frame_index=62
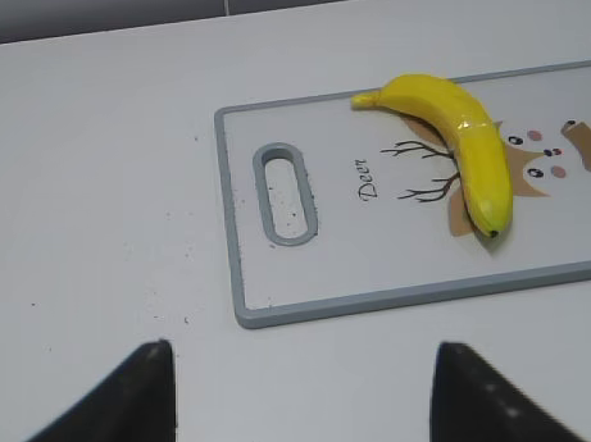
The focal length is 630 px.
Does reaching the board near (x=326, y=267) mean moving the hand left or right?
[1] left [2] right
2
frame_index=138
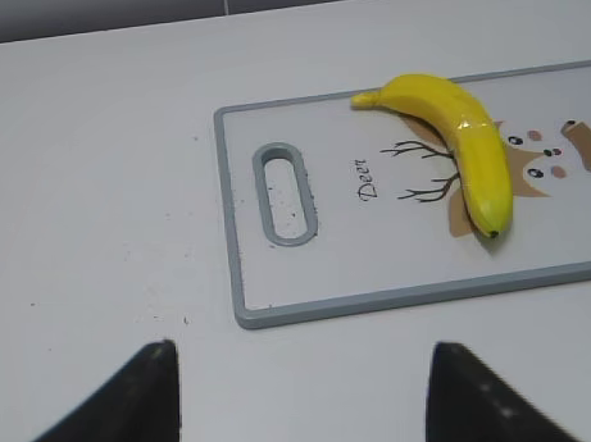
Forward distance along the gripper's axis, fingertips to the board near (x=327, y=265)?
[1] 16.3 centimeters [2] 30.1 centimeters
2
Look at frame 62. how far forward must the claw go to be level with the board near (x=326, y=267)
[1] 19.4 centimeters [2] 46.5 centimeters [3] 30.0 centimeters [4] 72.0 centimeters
3
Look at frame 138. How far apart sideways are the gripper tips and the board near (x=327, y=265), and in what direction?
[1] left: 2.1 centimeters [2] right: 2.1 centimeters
2
